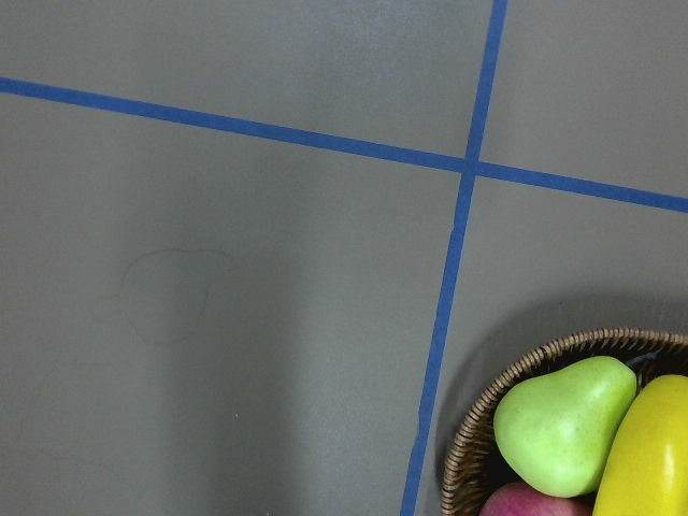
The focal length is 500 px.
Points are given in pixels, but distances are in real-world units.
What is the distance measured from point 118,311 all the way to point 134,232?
57mm

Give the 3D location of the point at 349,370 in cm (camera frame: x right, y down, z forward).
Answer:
(0.4, 8.2, 35.6)

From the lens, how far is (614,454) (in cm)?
27.1

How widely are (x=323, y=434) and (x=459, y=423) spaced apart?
0.324 ft

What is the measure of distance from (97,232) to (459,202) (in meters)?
0.257

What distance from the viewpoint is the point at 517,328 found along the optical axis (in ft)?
1.166

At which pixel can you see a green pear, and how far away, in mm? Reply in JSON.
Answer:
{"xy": [558, 425], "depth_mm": 282}

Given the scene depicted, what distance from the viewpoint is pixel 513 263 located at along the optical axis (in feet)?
1.161

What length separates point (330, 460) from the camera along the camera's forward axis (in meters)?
0.358

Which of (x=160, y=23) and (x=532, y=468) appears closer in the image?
(x=532, y=468)

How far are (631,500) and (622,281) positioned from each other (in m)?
0.155

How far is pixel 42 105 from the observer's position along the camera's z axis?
1.135 ft

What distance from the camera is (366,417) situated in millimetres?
357

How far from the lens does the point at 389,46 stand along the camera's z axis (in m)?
0.347

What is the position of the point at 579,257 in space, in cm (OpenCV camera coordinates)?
(16.8, 0.1, 35.4)

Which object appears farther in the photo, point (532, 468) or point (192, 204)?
point (192, 204)

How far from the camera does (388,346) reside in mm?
355
